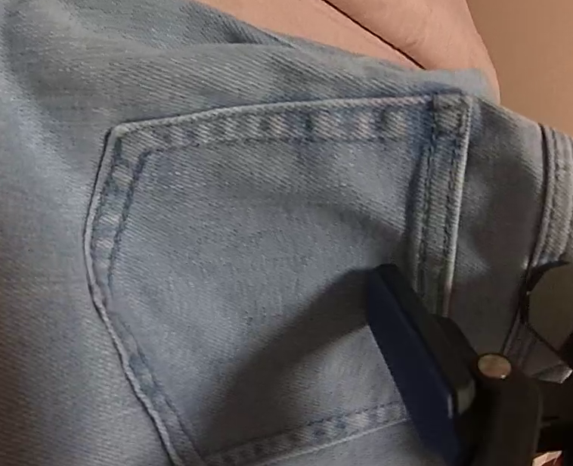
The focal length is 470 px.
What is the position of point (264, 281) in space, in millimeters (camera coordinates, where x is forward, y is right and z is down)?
(108, -5, 11)

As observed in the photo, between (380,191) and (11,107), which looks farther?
(380,191)

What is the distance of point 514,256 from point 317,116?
0.220 ft

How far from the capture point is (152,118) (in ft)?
0.31

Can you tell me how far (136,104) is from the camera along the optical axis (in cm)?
9.3

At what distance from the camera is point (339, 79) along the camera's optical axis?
0.10 metres

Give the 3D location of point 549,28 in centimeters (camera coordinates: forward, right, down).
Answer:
(103.0, 73.2, -50.8)

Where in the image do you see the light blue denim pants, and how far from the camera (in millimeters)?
(194, 232), 100 millimeters

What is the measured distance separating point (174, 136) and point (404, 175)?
5.7 cm

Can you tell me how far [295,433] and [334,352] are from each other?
22 millimetres

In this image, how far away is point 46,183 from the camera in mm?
82

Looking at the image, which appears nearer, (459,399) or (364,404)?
(459,399)

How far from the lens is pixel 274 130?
0.335 ft

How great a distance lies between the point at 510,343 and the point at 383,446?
0.04 m

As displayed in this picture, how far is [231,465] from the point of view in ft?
0.32

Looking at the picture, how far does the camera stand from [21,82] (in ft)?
0.27

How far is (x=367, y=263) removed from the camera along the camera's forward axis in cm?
11.6

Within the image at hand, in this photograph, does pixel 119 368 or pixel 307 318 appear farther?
pixel 307 318
